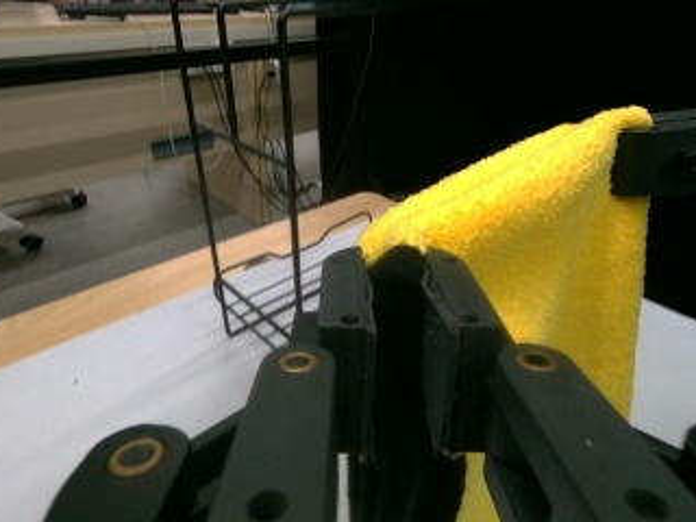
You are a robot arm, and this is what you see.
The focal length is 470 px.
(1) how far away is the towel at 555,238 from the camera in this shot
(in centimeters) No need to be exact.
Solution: 14 centimeters, roughly.
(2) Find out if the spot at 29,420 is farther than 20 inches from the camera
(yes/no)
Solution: No
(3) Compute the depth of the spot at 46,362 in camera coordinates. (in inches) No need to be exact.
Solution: 15 inches, roughly.
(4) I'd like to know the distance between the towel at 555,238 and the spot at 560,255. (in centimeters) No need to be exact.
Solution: About 1 centimeter apart.
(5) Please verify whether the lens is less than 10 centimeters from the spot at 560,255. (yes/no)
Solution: No
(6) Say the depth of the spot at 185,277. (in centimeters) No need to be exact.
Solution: Around 52 centimeters.
